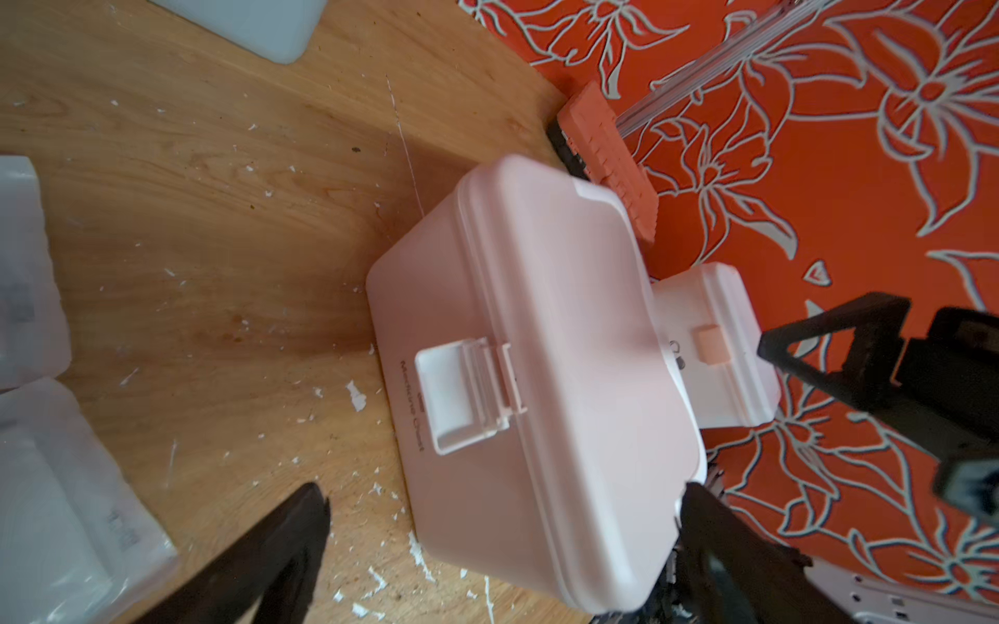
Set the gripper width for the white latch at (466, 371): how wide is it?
Looks like 0.043 meters.
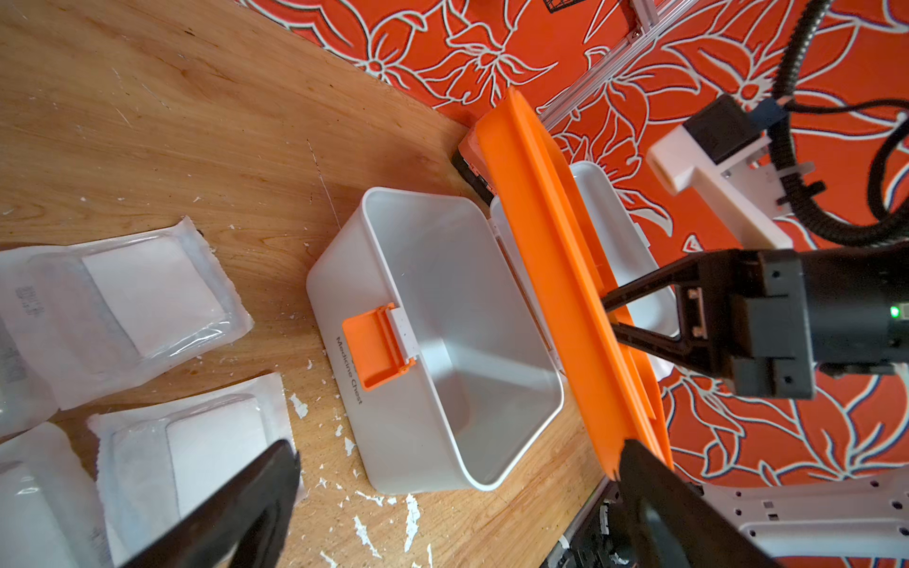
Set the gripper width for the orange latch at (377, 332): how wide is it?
Looks like 0.042 meters.
